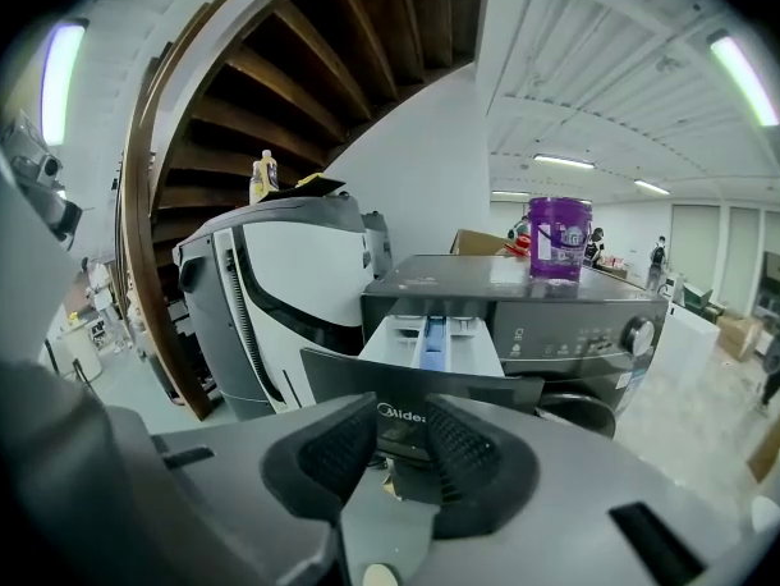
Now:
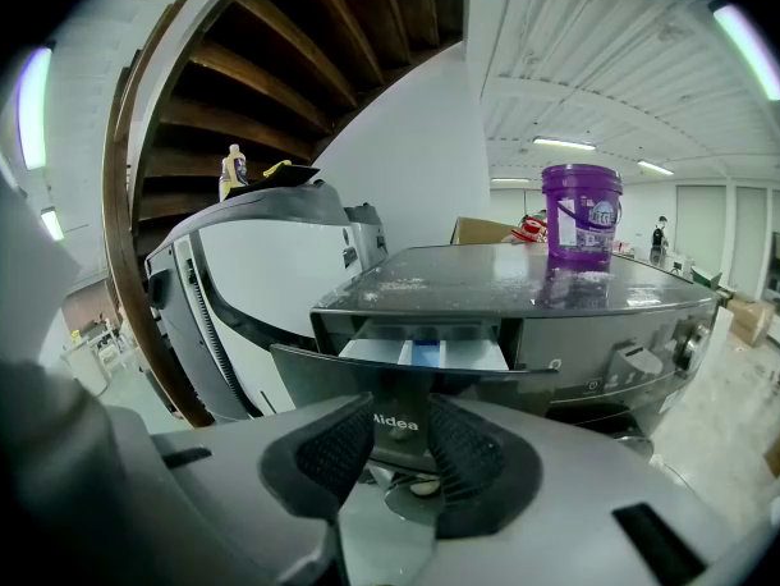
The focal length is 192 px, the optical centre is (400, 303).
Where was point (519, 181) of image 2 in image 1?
[519, 194]
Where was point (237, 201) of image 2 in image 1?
[276, 204]
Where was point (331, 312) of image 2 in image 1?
[376, 296]
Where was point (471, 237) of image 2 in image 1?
[469, 248]
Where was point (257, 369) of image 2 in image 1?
[283, 349]
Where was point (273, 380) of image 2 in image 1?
[296, 364]
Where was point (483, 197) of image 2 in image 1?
[483, 209]
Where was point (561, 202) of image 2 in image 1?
[541, 226]
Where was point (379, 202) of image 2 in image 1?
[386, 210]
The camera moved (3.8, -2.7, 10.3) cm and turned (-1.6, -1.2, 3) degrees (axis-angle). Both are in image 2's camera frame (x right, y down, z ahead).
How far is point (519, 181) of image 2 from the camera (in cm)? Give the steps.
Match in image 1: (519, 194)
Lens distortion: too large to triangulate
Estimated depth ≈ 396.7 cm
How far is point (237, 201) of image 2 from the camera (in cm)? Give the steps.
Match in image 1: (276, 204)
Lens distortion: too large to triangulate
Estimated depth ≈ 32.7 cm
